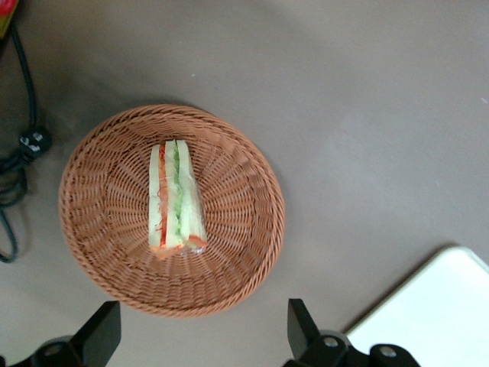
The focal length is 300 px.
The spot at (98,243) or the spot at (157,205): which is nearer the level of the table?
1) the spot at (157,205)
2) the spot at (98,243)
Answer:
2
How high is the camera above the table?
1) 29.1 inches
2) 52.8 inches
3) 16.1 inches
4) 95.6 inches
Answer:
3
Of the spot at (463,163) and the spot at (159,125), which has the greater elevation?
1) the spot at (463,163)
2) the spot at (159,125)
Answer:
2
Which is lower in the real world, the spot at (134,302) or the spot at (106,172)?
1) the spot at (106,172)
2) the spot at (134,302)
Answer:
1
